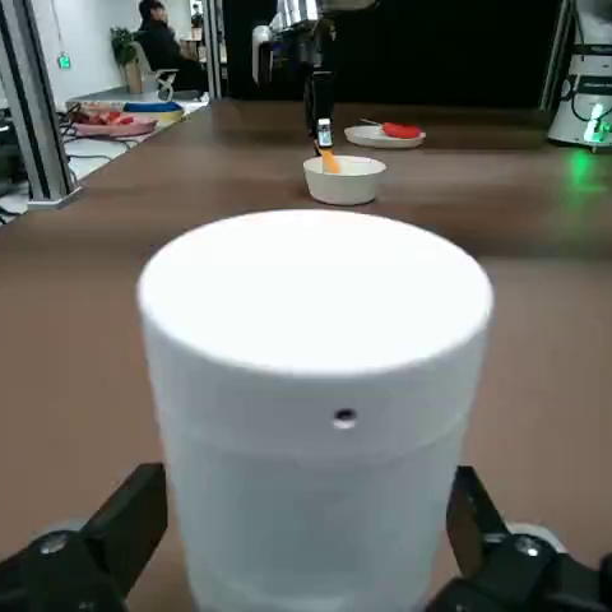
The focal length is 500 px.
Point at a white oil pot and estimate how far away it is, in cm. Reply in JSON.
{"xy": [316, 409], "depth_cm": 7.4}
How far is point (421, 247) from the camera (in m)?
0.100
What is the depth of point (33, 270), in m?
0.490
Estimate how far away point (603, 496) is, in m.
0.265
